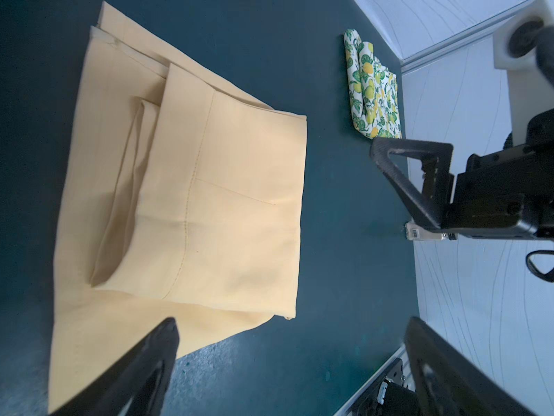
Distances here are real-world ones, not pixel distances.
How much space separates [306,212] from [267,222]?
0.086 m

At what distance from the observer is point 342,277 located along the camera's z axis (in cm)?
38.3

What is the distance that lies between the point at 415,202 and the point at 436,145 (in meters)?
0.053

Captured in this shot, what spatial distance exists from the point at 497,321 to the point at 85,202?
79.0cm

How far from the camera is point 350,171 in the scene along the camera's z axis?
0.422 meters

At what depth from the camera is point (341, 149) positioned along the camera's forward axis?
0.404 metres

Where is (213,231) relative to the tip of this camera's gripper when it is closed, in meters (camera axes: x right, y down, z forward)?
(-0.064, -0.028, 0.127)

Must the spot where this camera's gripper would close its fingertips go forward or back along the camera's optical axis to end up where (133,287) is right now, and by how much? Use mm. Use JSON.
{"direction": "forward", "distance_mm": 81}

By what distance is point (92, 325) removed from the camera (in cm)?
17.2

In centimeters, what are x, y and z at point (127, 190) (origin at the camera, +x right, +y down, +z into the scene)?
(-11.6, -1.3, 18.9)

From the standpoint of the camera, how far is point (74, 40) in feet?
0.568

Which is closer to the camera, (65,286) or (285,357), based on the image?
(65,286)

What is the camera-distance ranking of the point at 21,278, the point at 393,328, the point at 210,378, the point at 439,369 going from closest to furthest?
the point at 439,369, the point at 21,278, the point at 210,378, the point at 393,328

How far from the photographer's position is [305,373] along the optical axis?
1.017 ft

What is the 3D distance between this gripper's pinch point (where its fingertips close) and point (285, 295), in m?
0.177

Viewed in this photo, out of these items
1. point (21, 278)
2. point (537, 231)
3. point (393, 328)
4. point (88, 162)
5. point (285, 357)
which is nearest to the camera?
point (537, 231)

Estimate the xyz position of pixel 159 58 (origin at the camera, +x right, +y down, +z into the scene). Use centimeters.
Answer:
(-10.3, -12.3, 20.8)

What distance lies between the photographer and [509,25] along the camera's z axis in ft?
0.481

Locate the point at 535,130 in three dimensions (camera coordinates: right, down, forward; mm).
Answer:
(162, -45, 133)

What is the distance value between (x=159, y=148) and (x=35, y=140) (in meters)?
0.071

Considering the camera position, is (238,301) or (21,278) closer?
(21,278)

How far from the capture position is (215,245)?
0.725 ft

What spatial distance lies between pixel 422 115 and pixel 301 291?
633 mm

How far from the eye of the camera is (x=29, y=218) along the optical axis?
0.156m

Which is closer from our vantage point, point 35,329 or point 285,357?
point 35,329

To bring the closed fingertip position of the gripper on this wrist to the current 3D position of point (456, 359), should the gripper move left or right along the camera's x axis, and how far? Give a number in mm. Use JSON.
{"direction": "right", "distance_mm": 49}

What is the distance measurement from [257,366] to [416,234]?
1.608ft
